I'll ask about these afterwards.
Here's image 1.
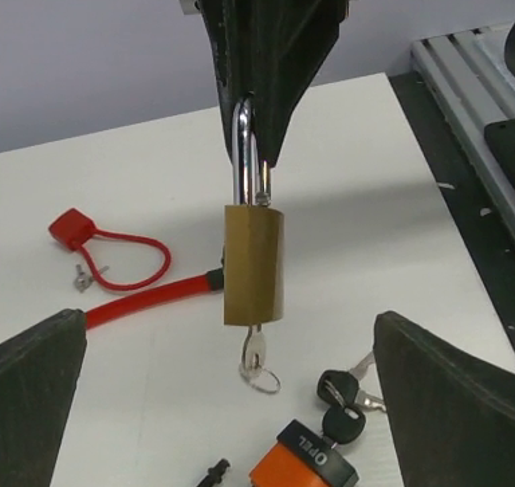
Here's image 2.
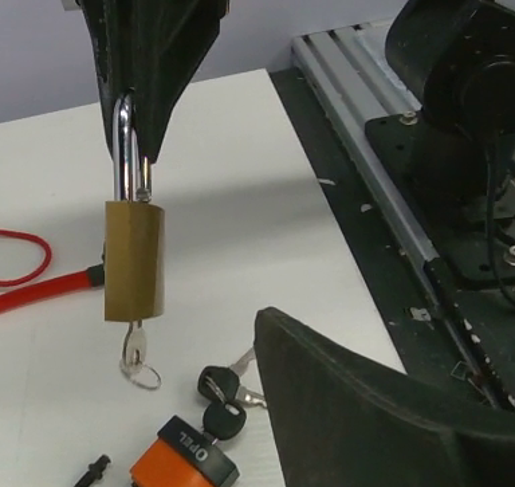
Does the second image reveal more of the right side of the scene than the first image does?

Yes

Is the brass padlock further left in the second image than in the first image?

Yes

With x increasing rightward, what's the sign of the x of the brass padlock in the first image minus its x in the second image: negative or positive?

Positive

